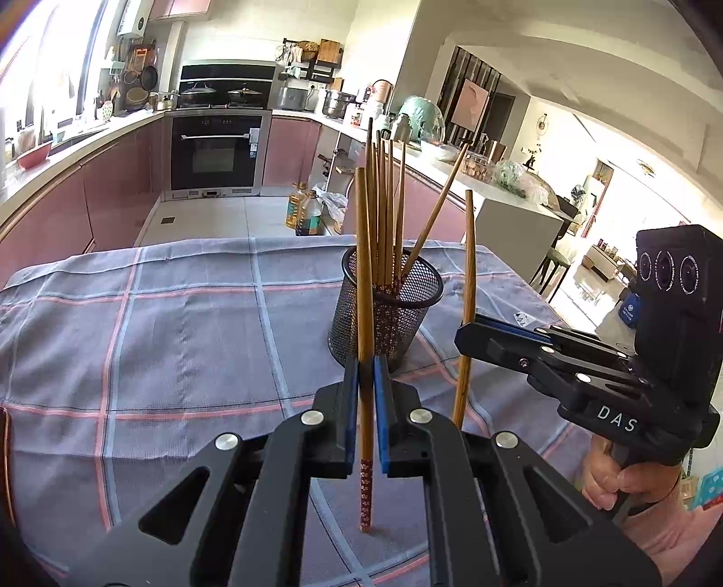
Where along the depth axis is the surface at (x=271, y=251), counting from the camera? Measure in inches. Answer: Estimated at 14.3 inches.
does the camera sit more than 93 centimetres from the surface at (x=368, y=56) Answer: Yes.
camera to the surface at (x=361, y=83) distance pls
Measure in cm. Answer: The surface at (x=361, y=83) sits about 178.1 centimetres away.
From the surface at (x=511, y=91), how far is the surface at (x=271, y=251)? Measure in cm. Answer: About 469.2 centimetres, straight-line.
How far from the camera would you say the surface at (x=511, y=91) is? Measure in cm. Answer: Maybe 299.2 centimetres.
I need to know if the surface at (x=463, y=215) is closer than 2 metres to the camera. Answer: Yes.
